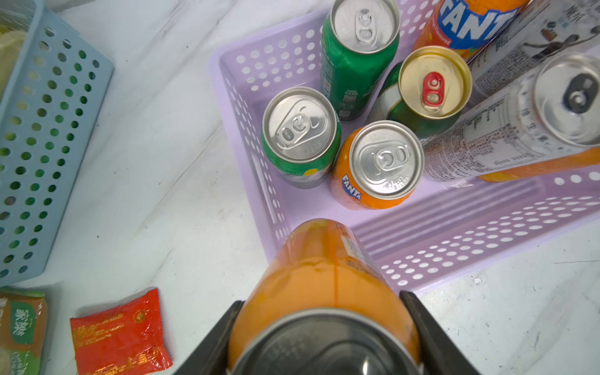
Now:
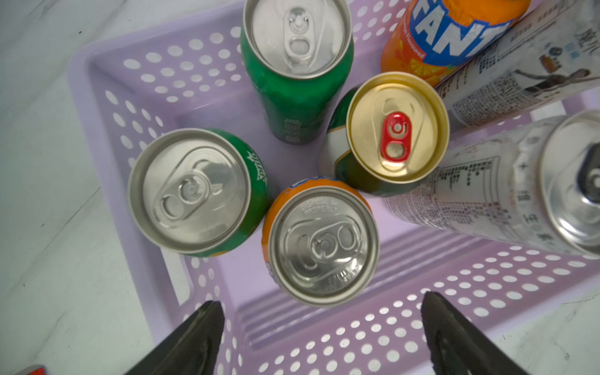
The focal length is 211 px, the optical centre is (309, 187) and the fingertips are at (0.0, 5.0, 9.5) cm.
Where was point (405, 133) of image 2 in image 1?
[439, 86]
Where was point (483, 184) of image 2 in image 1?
[498, 115]
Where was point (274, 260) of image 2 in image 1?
[352, 168]
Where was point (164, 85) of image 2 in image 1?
[254, 76]
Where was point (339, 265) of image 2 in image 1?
[396, 173]
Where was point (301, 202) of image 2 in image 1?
[369, 132]
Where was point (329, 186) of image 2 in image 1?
[388, 121]
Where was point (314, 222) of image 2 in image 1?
[378, 145]
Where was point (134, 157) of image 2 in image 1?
[242, 121]
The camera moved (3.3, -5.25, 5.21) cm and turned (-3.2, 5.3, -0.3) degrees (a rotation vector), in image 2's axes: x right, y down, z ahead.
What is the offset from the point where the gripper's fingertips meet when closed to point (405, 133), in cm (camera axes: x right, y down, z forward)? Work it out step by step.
Same point in image 1: (439, 86)
Lens distortion: small, but non-square pixels can throw off triangulation
Estimated depth ≈ 10.5 cm
Right of the camera ≈ 4.7 cm
Down from the camera ≈ -2.5 cm
From the fingertips = (right, down, depth) - fingertips = (4.7, -2.5, 10.5) - (0.0, 5.0, 9.5) = (4.7, -7.5, 1.0) cm
Would the fingertips close on that exact spot? no
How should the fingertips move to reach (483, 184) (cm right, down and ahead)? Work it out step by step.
Same point in image 1: (498, 115)
Lens distortion: small
Without the rotation = (498, 115) rotated by (3.2, -5.3, 0.3) degrees = (469, 108)
Shift in y = 108 - 184 = -76 px
Pixels from centre = 108 - 187 = -79 px
Depth = (focal length · move down - pixels from centre · move ahead) / shift = (211 · (-5.25) - (-79) · 5.21) / (-76) = (-1107.75 - (-411.59)) / (-76) = -696.16 / (-76) = 9.2 cm
Right of the camera = (x - centre x) · depth / focal length = (483 - 309) · 9.2 / 211 = 7.6 cm
Down from the camera = (y - centre y) · depth / focal length = (184 - 187) · 9.2 / 211 = -0.1 cm
From the fingertips = (right, down, depth) - fingertips = (7.6, -0.1, 9.2) - (0.0, 5.0, 9.5) = (7.6, -5.1, -0.3) cm
Would the fingertips close on that exact spot? no
